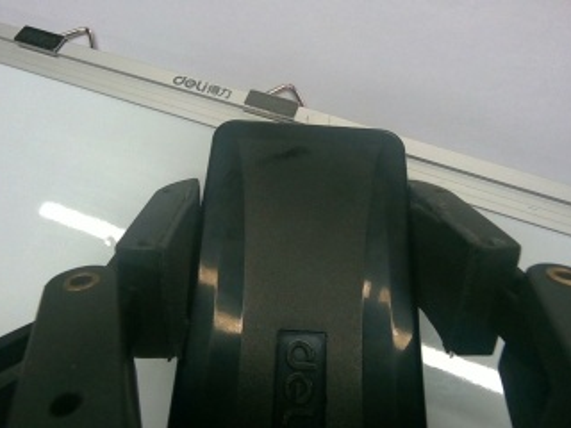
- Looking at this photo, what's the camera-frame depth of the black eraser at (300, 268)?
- ~82 millimetres
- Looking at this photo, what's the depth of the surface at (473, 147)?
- ~146 millimetres
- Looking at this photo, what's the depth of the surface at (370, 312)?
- ~78 millimetres
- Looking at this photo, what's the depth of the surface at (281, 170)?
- ~93 millimetres
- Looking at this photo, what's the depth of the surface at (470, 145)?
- ~146 millimetres
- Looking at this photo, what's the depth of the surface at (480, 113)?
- ~153 millimetres
